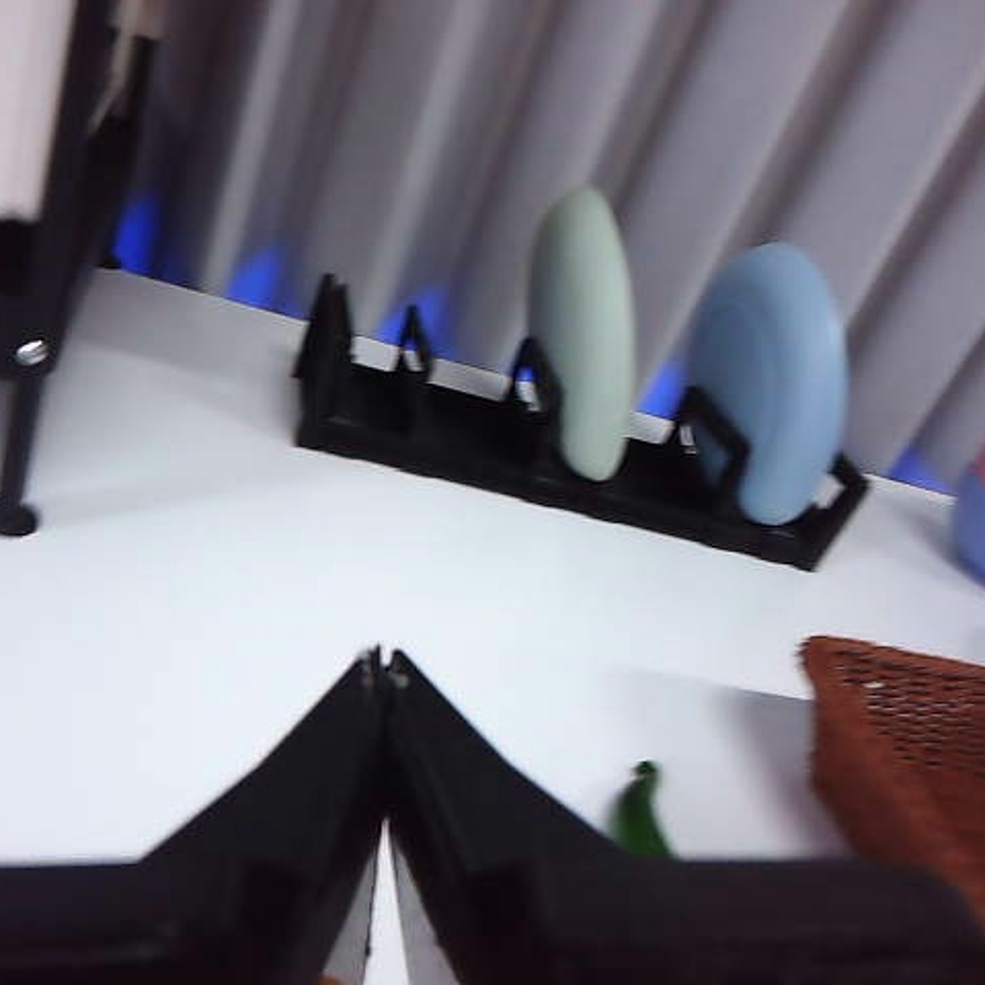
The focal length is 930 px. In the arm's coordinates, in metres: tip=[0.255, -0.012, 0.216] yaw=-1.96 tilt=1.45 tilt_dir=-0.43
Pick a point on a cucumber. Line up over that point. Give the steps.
Cucumber: at (645, 811)
Going straight down, the gripper lands: below the picture
Error right in the picture ≈ 0.177 m
Error up in the picture ≈ 0.186 m
Picture right, in the arm's axes = (cos(yaw), sin(yaw)) = (cos(-1.96), sin(-1.96)) = (-0.379, -0.925)
Picture up, in the arm's axes = (-sin(yaw), cos(yaw)) = (0.925, -0.379)
Move = error right × picture right + error up × picture up = 0.177 × (-0.379, -0.925) + 0.186 × (0.925, -0.379) = (0.105, -0.234) m
New position = tip + move = (0.255, -0.012) + (0.105, -0.234) = (0.360, -0.246) m
Distance to move = √(0.105² + (-0.234)²) = 0.256 m
Already lined up (within 0.02 m)? 0.256 ≥ 0.02, so no
